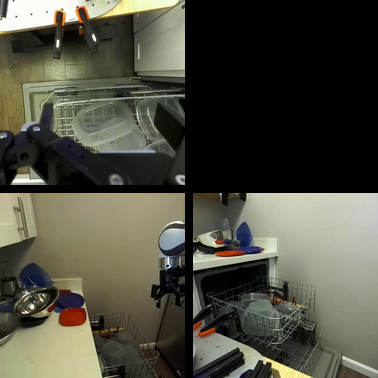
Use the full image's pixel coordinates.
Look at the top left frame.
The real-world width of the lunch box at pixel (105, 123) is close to fifteen centimetres.
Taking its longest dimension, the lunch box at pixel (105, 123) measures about twenty-two centimetres.
